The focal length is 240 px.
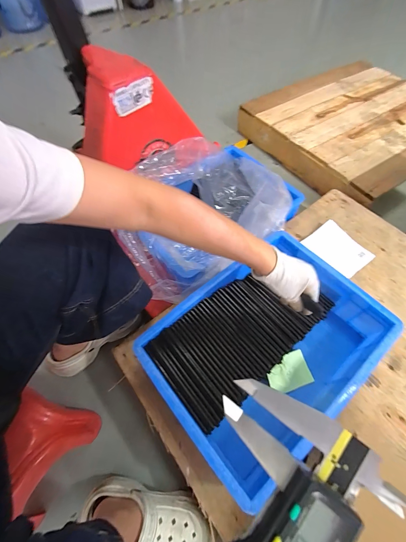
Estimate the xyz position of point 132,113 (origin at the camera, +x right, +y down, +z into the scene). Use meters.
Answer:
(-0.175, -0.390, 0.620)

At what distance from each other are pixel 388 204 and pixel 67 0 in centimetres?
121.9

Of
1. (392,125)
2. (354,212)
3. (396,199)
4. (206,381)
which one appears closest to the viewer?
(206,381)

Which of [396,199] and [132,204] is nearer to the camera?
[132,204]

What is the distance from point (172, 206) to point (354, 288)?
1.363ft

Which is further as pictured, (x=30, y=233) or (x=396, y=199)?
(x=396, y=199)

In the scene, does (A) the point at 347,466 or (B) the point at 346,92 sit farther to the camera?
(B) the point at 346,92

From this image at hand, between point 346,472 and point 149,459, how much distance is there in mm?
594

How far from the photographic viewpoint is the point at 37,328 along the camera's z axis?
38.6cm

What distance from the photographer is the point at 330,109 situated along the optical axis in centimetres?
117.9

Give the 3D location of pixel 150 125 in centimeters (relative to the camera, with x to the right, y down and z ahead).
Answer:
(-13.6, -38.2, 65.4)

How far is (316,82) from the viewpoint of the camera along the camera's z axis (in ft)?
4.46

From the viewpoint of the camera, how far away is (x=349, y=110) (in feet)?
3.83

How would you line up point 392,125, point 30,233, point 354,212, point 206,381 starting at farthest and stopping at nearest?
point 392,125, point 354,212, point 206,381, point 30,233

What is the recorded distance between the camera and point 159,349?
455mm

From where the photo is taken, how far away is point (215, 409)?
40.0cm

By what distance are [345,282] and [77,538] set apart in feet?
1.85

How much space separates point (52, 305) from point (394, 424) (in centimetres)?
66.3

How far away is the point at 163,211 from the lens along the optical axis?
29.3 cm

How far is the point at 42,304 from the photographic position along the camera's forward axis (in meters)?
0.38

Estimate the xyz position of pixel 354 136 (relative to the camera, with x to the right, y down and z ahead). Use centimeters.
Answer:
(66.4, -58.4, 105.2)

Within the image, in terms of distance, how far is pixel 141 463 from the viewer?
1.835 ft

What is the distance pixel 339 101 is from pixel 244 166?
0.91 metres
